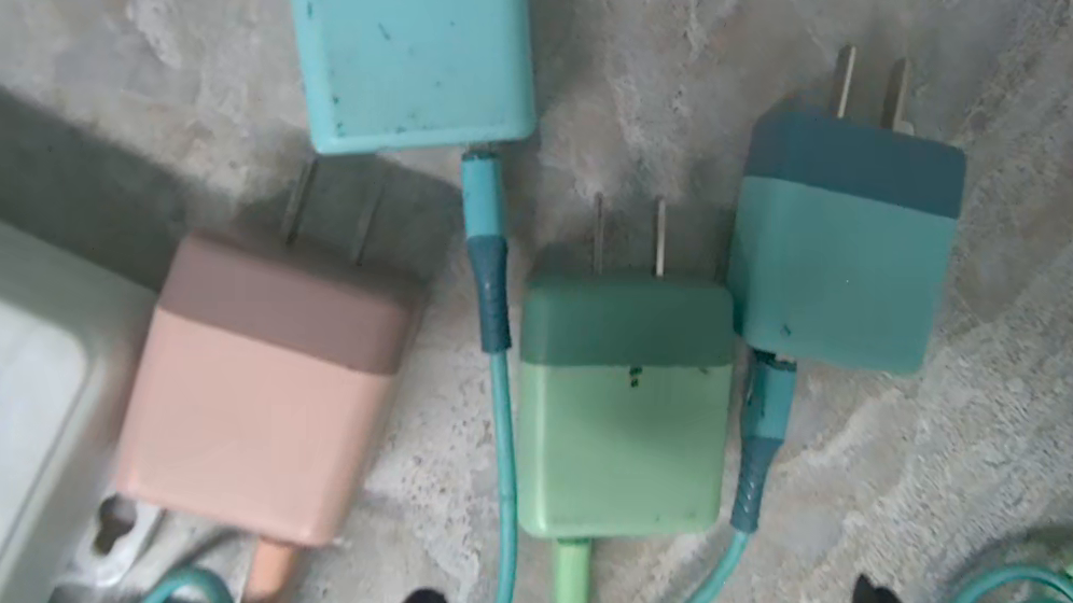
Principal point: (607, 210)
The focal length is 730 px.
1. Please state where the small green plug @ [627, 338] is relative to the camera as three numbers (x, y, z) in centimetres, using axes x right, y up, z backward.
-0.3, -2.2, -13.7
